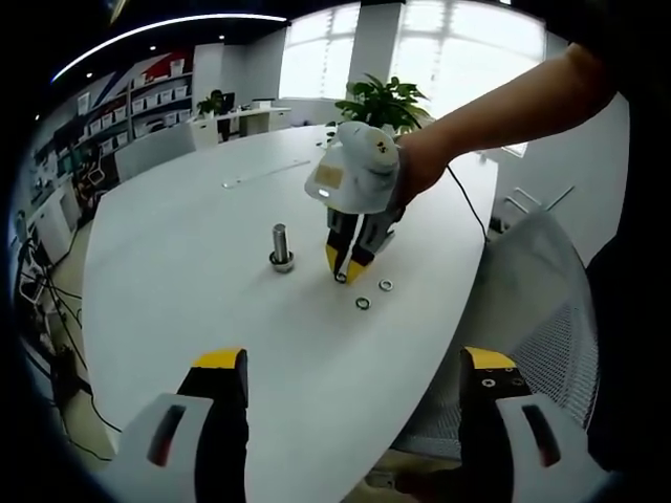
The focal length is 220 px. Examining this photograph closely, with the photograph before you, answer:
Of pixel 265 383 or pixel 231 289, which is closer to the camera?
pixel 265 383

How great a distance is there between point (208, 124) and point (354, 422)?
9.198ft

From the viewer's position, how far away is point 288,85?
288.1 centimetres

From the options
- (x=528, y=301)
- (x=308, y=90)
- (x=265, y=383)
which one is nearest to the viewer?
(x=265, y=383)

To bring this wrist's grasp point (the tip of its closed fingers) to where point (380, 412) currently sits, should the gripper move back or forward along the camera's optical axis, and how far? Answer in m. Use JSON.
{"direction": "forward", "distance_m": 0.060}

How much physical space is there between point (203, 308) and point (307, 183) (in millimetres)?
202

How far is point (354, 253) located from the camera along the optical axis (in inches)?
10.34

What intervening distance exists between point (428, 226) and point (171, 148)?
114.7 centimetres

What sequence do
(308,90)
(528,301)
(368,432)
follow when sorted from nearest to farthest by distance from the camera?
1. (368,432)
2. (528,301)
3. (308,90)

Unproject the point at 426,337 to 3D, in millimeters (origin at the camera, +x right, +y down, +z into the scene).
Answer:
(96, 99, 246)

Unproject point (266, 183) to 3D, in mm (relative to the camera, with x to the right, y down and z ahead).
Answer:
(-207, -187, 522)

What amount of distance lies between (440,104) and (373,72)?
0.94 metres

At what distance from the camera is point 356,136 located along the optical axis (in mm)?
138

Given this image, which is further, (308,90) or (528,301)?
(308,90)

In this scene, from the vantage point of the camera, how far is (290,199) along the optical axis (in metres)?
0.47

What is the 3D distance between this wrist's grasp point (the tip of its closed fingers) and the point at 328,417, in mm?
107

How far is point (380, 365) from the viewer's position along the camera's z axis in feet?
0.71

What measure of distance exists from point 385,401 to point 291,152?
82.5cm

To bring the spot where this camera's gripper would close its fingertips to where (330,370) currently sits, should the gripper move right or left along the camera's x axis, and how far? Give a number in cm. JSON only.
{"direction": "left", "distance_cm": 2.1}

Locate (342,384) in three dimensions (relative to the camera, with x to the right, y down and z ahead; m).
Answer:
(-0.005, 0.127, 0.195)

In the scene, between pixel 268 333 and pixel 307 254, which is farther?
pixel 307 254

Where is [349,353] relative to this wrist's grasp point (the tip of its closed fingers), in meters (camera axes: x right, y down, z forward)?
(-0.001, 0.046, 0.107)

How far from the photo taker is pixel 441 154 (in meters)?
0.20

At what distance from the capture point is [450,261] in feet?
1.20

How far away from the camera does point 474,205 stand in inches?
23.11

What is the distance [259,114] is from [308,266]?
3246mm

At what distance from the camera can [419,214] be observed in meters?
0.49
